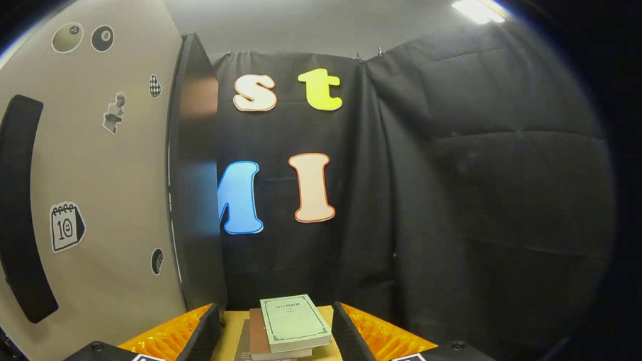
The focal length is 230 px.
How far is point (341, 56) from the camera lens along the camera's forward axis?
39.78 inches

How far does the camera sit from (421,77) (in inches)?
29.41

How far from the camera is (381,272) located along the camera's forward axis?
0.797m

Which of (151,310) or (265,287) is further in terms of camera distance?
(265,287)

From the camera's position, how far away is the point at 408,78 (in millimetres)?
796

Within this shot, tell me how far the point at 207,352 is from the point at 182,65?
1.601 feet

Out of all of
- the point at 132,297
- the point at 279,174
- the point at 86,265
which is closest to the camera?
the point at 86,265

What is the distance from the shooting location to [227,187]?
73.8 centimetres

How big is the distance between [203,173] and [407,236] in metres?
0.701

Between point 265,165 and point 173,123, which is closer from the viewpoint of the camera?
point 173,123

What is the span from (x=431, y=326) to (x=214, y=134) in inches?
40.47

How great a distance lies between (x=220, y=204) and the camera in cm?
71.9

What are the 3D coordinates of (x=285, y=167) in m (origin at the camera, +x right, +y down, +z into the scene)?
(-0.128, -0.056, 0.836)

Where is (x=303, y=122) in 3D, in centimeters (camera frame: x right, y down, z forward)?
(-6.2, -26.6, 89.0)

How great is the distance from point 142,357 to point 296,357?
51.3 cm

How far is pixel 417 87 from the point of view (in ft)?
2.503

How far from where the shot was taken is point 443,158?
0.690 metres
